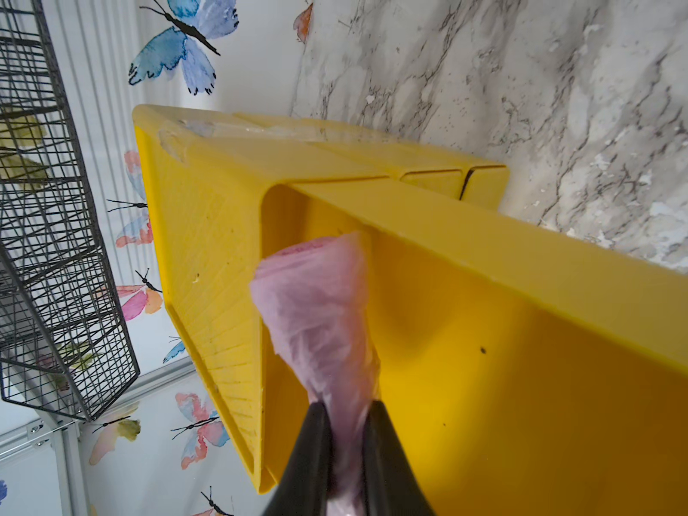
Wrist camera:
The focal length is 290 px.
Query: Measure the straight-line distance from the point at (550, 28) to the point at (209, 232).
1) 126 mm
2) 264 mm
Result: 2
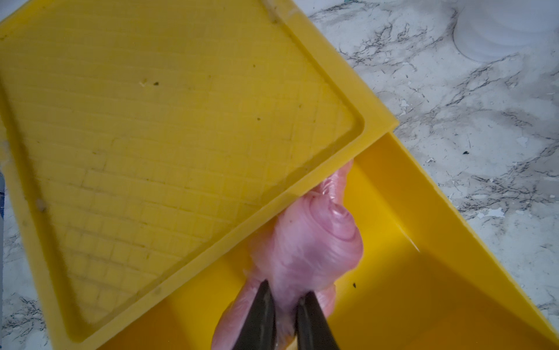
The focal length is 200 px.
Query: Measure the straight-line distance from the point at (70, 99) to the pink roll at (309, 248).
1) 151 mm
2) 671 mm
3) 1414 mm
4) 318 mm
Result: 1
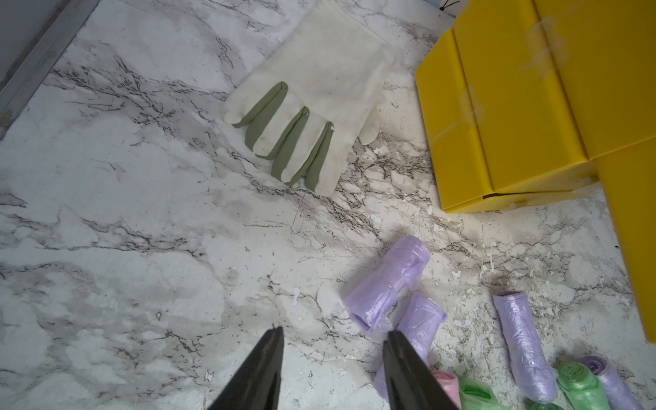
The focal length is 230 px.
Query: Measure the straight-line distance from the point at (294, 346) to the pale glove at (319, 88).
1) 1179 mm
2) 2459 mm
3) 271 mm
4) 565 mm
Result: 3
